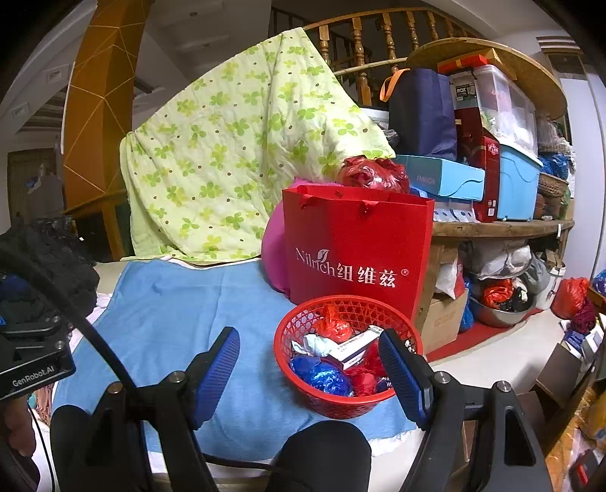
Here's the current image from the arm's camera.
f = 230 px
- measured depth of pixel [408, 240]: 15.0 in
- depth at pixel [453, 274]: 29.7 in
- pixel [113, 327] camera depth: 21.7 in
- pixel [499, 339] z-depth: 35.3 in
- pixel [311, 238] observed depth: 19.3 in
